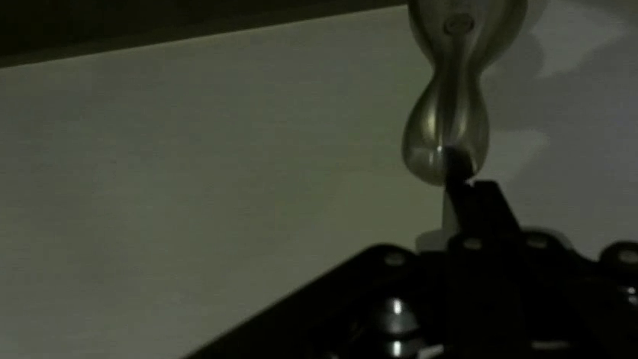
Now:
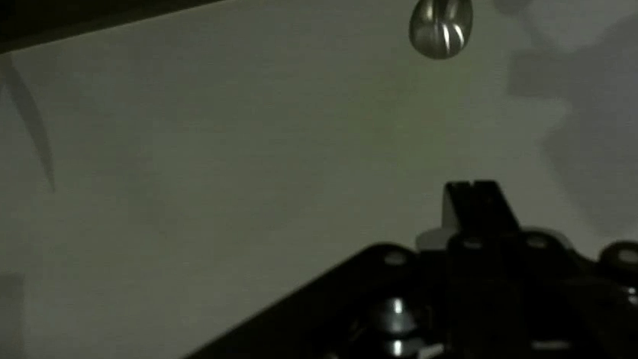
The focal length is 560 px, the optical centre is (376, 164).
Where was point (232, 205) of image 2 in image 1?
[182, 281]
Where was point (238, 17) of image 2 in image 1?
[200, 60]
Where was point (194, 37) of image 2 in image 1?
[147, 78]
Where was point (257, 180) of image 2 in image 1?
[213, 254]
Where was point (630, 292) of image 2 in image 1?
on the gripper
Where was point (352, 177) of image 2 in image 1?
[324, 259]
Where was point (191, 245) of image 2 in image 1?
[131, 324]
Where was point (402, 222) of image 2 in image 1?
hidden
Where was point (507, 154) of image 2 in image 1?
hidden
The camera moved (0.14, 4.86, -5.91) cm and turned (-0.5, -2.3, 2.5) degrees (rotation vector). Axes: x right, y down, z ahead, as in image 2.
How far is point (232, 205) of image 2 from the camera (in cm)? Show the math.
Match in image 1: (182, 281)
Lens distortion: small
With the camera's turn undone = (182, 281) rotated by (0.5, 2.3, -2.5) degrees = (212, 282)
Disparity in y = 282 − 205 = 77 px
Pixels from centre = 282 − 164 = 118 px
Depth = (focal length × move down − pixels from centre × move ahead) ÷ disparity = (560 × 4.86 − 118 × (-5.91)) ÷ 77 = (2721.6 − (-697.38)) ÷ 77 = 3418.98 ÷ 77 = 44.4 cm
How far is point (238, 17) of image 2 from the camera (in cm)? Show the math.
Match in image 1: (200, 60)
Lens distortion: small
With the camera's turn undone = (200, 60) rotated by (0.5, 2.3, -2.5) degrees = (220, 63)
Disparity in y = 63 − 17 = 46 px
Pixels from centre = 63 − 164 = -101 px
Depth = (focal length × move down − pixels from centre × move ahead) ÷ disparity = (560 × 4.86 − (-101) × (-5.91)) ÷ 46 = (2721.6 − 596.91) ÷ 46 = 2124.69 ÷ 46 = 46.2 cm
